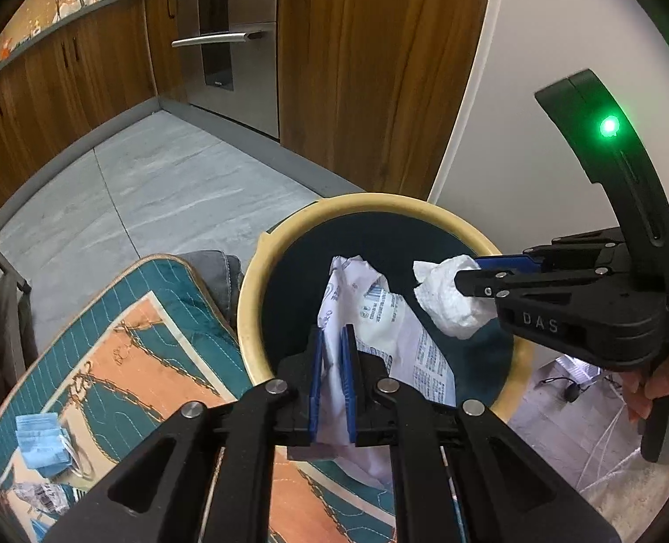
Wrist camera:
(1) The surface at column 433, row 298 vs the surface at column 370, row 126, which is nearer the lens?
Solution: the surface at column 433, row 298
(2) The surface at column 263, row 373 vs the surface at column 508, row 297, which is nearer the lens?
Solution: the surface at column 508, row 297
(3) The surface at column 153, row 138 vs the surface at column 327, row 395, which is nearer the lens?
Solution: the surface at column 327, row 395
